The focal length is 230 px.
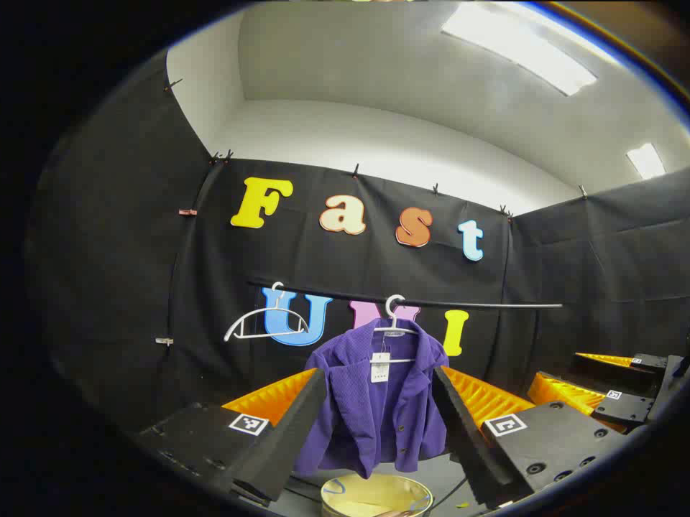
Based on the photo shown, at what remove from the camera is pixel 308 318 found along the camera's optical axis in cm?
99.0

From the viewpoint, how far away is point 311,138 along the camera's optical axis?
161.7 centimetres

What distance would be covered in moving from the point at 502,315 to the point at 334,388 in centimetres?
111.6

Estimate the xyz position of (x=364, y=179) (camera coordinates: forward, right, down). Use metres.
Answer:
(1.222, 0.099, -0.508)

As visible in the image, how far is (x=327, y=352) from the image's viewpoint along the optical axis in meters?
0.482

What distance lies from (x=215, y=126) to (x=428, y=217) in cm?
208.8

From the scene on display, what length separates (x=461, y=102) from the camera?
145.5 cm

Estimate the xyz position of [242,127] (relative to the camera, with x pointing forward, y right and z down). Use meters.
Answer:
(1.616, -0.985, -1.328)

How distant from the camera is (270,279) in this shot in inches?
40.87

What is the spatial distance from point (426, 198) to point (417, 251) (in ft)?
1.240

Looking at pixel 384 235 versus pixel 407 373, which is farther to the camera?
pixel 384 235

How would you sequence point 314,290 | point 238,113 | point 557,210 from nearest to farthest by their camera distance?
point 314,290 < point 557,210 < point 238,113

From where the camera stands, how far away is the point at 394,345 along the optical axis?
0.543m

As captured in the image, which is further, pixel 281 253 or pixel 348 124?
pixel 348 124

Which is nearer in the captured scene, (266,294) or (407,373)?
(407,373)

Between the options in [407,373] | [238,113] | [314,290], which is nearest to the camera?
[407,373]

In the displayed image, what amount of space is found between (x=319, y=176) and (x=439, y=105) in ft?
5.158

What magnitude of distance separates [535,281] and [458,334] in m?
0.522

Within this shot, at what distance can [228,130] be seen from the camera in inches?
63.19

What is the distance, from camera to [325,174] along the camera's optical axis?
1206 millimetres

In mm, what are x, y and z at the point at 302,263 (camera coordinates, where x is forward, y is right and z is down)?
(1069, -199, 24)

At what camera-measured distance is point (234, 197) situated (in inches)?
44.12

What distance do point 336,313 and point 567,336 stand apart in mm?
1102
